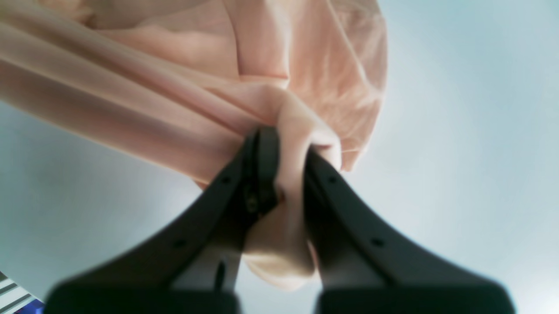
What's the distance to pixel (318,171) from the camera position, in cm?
8.9 cm.
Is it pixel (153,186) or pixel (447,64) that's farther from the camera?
Pixel (447,64).
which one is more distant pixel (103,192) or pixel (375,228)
Pixel (103,192).
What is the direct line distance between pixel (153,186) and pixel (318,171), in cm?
16.6 cm.
